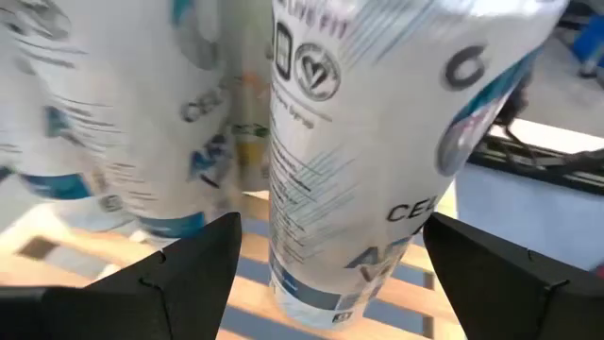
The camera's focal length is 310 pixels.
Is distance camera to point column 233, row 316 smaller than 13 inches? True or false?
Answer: true
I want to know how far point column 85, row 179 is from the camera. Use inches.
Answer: It's roughly 5.5 inches from the lens.
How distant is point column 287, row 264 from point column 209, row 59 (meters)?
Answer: The distance is about 0.073 meters.
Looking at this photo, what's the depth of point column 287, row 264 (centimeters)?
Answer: 10.8 centimeters from the camera.
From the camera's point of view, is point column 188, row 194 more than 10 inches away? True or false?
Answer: false
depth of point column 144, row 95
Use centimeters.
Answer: About 8.6 centimeters from the camera.
